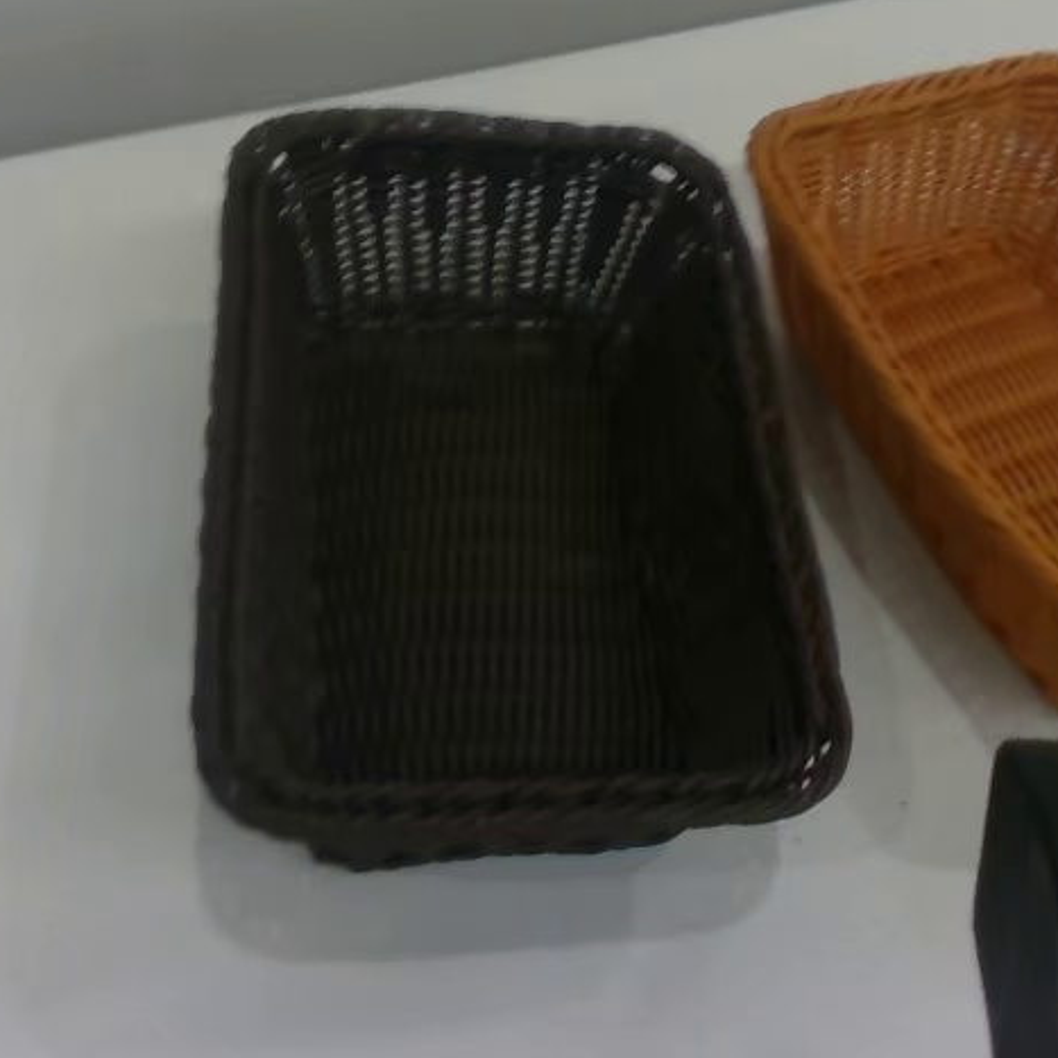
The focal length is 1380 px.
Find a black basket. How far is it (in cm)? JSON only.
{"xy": [504, 481], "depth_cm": 58.0}
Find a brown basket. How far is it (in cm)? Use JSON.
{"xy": [1036, 359], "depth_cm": 65.7}
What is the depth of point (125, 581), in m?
0.55
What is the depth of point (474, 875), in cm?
49.2
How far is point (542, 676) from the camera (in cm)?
53.0
